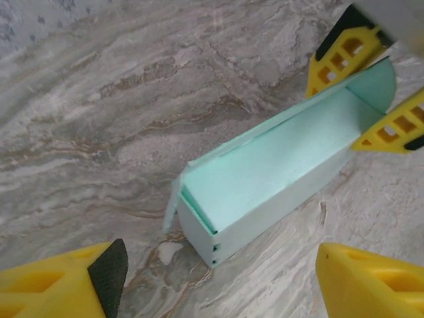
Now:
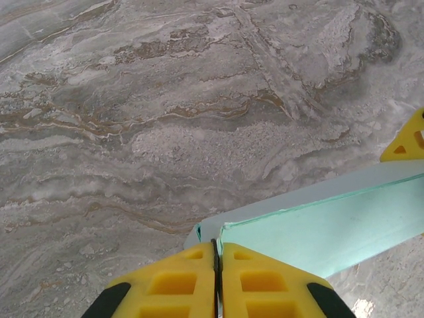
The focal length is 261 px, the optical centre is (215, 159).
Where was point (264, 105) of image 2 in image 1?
[227, 107]
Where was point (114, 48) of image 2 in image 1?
[99, 87]
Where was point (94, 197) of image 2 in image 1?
[90, 200]
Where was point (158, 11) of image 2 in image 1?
[132, 53]
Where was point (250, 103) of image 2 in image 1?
[215, 107]
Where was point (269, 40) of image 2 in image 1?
[227, 57]
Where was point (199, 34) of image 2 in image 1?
[167, 64]
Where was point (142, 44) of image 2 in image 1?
[121, 79]
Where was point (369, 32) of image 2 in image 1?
[314, 35]
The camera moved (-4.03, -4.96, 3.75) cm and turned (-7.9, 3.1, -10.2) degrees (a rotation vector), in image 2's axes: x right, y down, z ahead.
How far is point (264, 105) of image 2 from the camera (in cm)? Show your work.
Match in image 1: (227, 107)
Lens distortion: small
Corrected for the turn = (227, 107) rotated by (7.9, -3.1, 10.2) degrees = (226, 70)
Parallax in x = 226 − 264 = -38 px
Pixels from centre = 226 − 215 = 11 px
Depth = (focal length × move right − pixels from centre × move ahead) / parallax = (261 × (-4.03) − 11 × 3.75) / (-38) = (-1051.83 − 41.25) / (-38) = -1093.08 / (-38) = 28.8 cm
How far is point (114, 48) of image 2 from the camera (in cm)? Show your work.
Match in image 1: (99, 87)
Lens distortion: small
Corrected for the turn = (99, 87) rotated by (7.9, -3.1, 10.2) degrees = (94, 21)
Parallax in y = 21 − 48 = -27 px
Pixels from centre = 21 − 159 = -138 px
Depth = (focal length × move down − pixels from centre × move ahead) / parallax = (261 × (-4.96) − (-138) × 3.75) / (-27) = (-1294.56 − (-517.5)) / (-27) = -777.06 / (-27) = 28.8 cm
